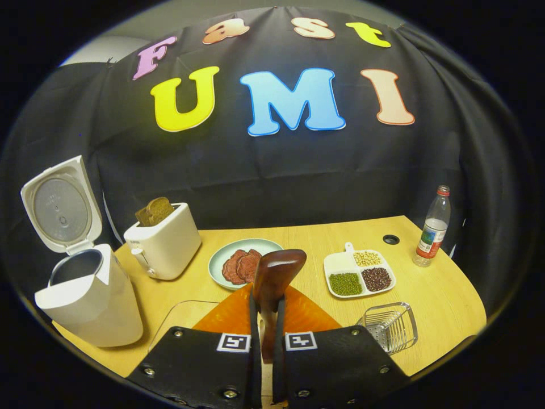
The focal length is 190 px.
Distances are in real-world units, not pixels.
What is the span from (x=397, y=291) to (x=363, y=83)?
73.4 cm

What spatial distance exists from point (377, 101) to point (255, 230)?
2.328ft

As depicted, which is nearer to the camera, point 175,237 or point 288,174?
point 175,237

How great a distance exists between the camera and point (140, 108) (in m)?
0.555

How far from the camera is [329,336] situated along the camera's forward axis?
2.34 inches

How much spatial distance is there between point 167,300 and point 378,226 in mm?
683

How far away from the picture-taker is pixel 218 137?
60.6 cm

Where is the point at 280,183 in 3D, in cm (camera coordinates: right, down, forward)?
(2.8, -8.4, 65.0)

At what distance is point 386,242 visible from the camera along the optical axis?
18.02 inches

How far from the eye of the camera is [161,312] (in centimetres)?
28.7

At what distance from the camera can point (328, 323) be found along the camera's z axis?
3.01 inches

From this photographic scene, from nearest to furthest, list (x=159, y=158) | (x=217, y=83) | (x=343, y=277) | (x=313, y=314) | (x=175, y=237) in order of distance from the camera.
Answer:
(x=313, y=314) → (x=343, y=277) → (x=175, y=237) → (x=217, y=83) → (x=159, y=158)

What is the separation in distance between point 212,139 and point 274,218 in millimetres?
418

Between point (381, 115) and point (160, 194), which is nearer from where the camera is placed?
point (381, 115)

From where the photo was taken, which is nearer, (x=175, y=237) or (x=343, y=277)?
(x=343, y=277)

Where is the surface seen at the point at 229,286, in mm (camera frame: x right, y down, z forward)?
(-93, 205, 358)

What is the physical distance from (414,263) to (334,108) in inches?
23.17

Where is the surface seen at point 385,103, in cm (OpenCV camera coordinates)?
(41.7, -41.8, 46.8)

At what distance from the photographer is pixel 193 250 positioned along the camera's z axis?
0.516 metres

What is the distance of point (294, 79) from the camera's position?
1.642 ft

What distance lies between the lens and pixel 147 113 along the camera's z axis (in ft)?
1.855

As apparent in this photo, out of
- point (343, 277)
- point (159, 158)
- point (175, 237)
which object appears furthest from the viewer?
point (159, 158)

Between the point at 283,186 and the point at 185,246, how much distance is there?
40.1 centimetres
